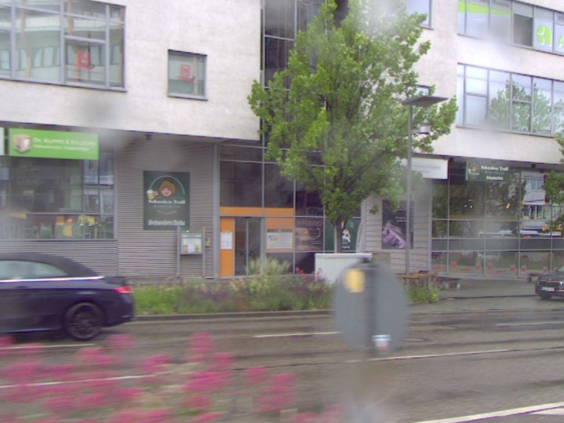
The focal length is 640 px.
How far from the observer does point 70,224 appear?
23920mm

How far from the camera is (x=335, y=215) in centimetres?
2418

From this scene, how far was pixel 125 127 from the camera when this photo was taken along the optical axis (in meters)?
24.3

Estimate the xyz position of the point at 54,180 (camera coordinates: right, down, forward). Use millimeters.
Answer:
(-8578, -1137, 23750)

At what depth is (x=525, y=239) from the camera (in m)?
36.7

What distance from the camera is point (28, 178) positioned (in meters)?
23.3

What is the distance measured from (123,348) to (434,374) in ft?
14.0

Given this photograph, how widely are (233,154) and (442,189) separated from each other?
12.3m

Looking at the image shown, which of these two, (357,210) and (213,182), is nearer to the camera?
(213,182)

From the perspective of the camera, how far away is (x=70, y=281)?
10.3 meters

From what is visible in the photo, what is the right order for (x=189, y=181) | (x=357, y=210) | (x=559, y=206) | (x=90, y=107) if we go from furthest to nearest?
(x=559, y=206) > (x=357, y=210) > (x=189, y=181) > (x=90, y=107)

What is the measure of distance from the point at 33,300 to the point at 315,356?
15.4 ft

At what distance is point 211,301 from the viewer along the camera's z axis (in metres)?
14.9

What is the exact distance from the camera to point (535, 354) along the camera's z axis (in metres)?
9.28

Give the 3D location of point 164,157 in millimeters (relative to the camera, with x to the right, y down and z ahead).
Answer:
(-4783, -2099, 25818)

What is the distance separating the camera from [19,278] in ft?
32.7

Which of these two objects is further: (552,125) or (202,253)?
(552,125)

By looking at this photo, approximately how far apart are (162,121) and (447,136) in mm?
14494

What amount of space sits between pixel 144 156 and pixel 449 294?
41.7 feet

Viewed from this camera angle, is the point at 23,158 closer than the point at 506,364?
No

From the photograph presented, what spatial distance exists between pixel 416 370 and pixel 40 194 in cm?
1904

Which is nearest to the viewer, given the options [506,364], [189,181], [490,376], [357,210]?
[490,376]

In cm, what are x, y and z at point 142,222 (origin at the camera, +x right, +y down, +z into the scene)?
(-561, 43, 2526)
